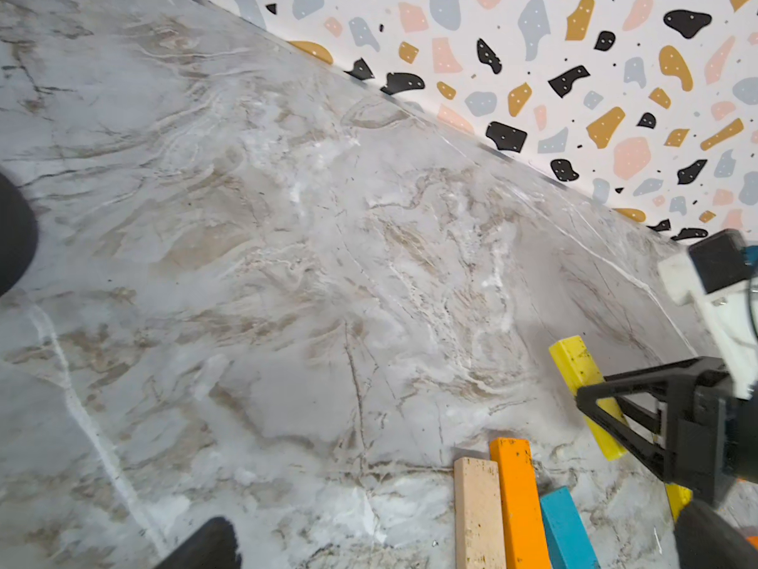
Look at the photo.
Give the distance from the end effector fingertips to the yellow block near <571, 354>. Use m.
The yellow block near <571, 354> is 0.260 m away.
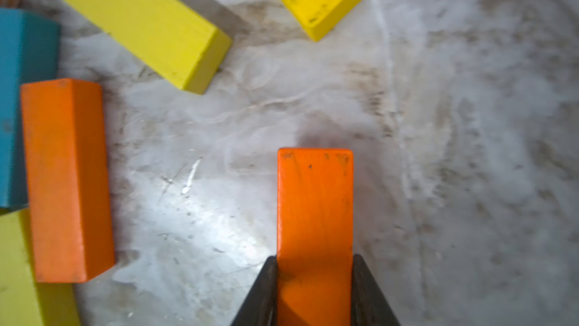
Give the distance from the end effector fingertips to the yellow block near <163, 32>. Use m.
The yellow block near <163, 32> is 0.114 m away.
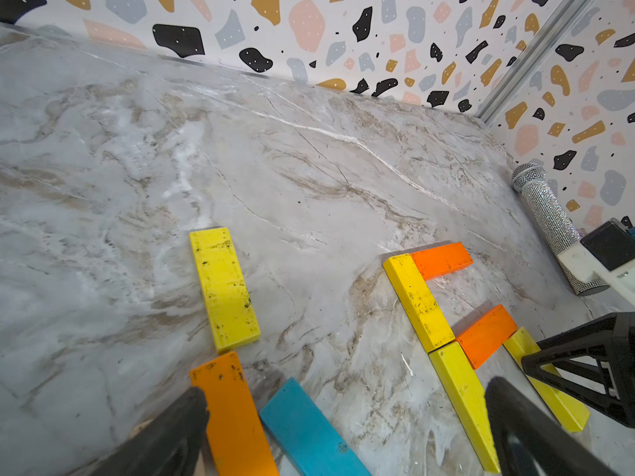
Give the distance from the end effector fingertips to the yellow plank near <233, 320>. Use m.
The yellow plank near <233, 320> is 0.115 m away.
